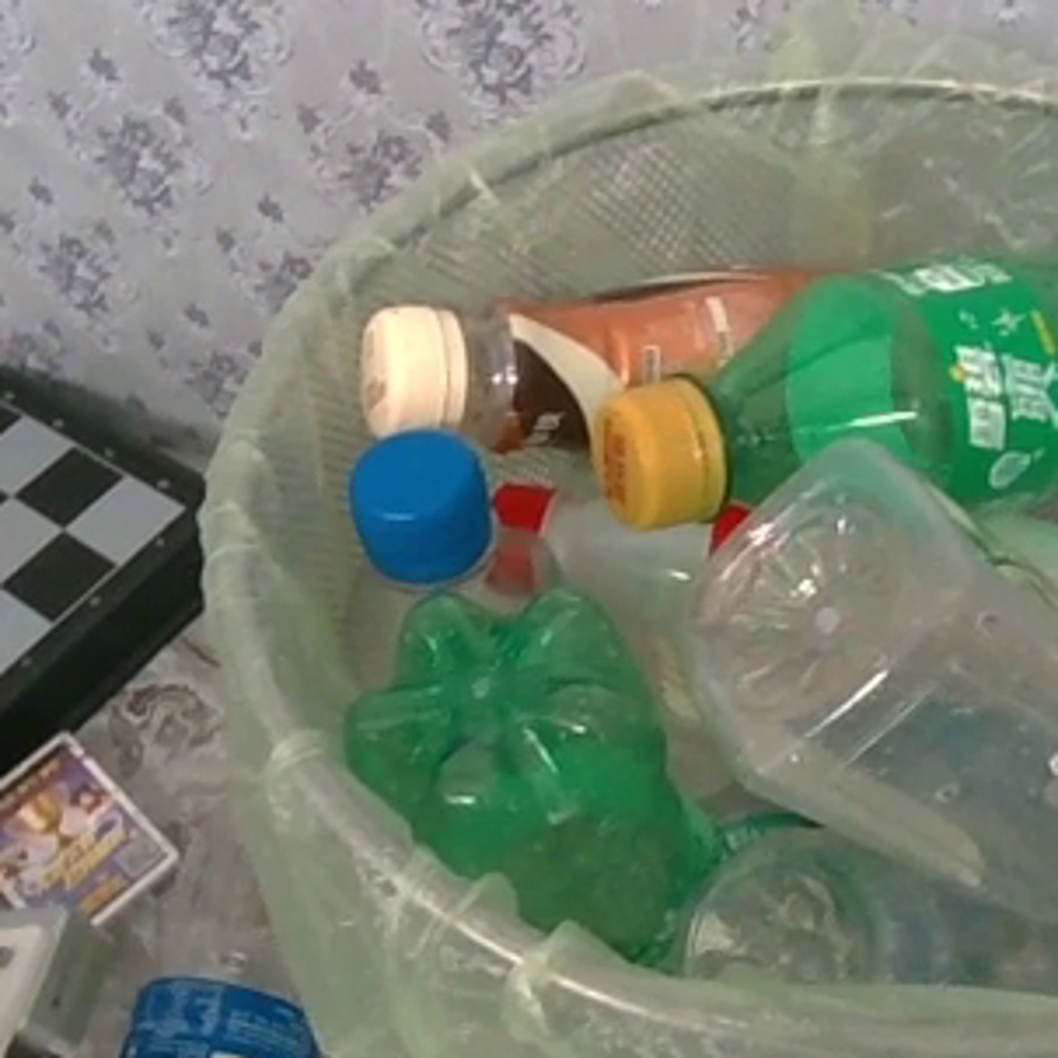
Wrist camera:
Question: Would you say the blue cap at (420, 483) is farther from the viewer than the small card, or closer to the viewer?
Answer: closer

Question: If the robot picked up the blue cap at (420, 483) and carried it over to the small card, would it move up or down in the image?
Answer: down

Question: Which horizontal direction must the small card itself travel to be centred in the picture?
Answer: right

Question: Would the small card be too wide for fingers opened to 8.5 cm?
Answer: no

Question: In the wrist camera image, does the small card need to be moved right or left to be at the blue cap at (420, 483)?
Answer: right

